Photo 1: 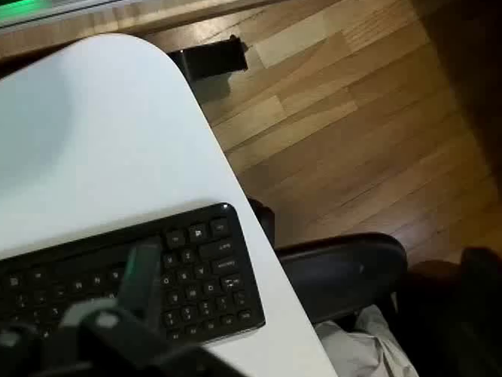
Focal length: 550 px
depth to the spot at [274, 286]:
2.0 feet
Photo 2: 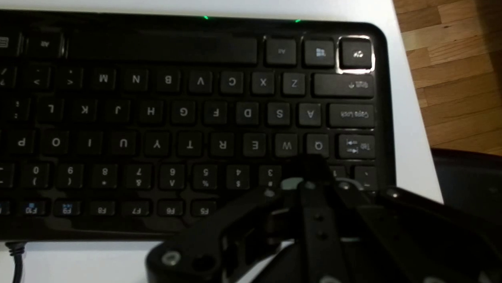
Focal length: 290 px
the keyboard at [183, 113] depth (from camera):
0.6 feet
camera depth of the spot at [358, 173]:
0.6 feet
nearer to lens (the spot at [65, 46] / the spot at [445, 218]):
the spot at [445, 218]
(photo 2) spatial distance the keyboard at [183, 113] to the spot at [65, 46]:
0.3 feet
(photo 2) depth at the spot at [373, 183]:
0.6 feet
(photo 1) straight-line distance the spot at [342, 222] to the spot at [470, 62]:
1.7 feet
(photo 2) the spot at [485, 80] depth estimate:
3.1 feet
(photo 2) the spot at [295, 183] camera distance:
0.5 feet
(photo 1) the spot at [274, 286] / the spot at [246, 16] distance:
2.9 feet
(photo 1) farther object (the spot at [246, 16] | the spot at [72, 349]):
the spot at [246, 16]
